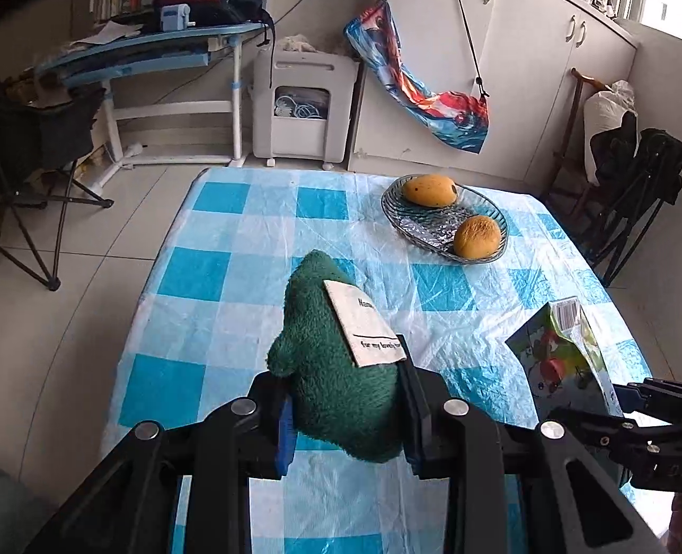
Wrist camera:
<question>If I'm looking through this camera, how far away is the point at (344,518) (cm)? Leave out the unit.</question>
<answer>14.8</answer>
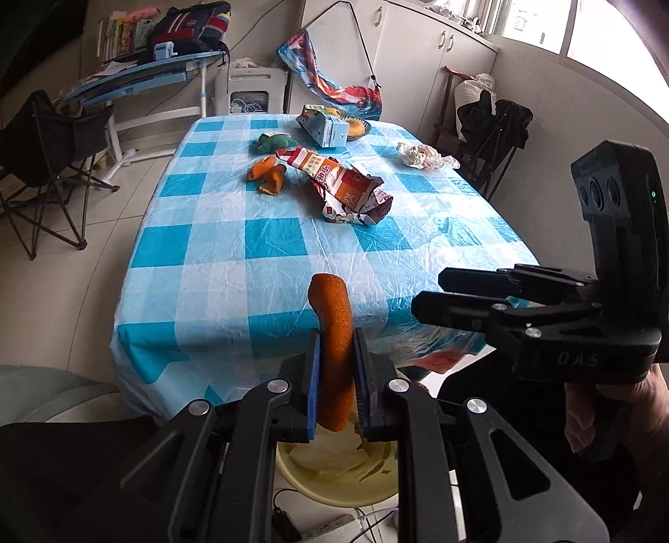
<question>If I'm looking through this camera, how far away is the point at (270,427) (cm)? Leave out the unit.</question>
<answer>6.3</answer>
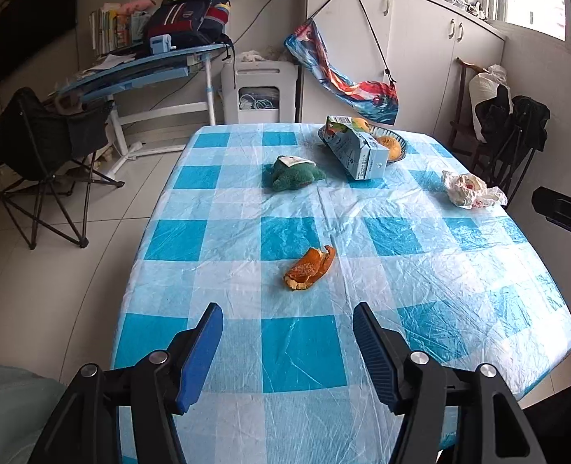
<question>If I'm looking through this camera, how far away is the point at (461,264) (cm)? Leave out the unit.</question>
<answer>21.6</answer>
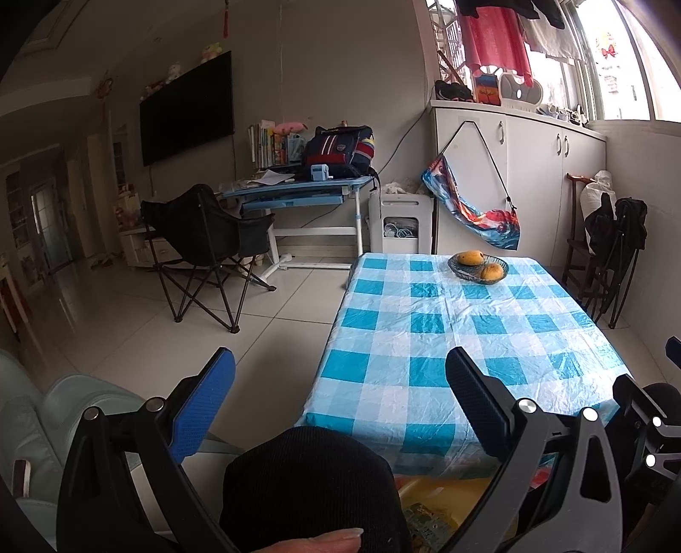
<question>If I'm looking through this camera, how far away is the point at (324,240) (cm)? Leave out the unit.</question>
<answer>179.0</answer>
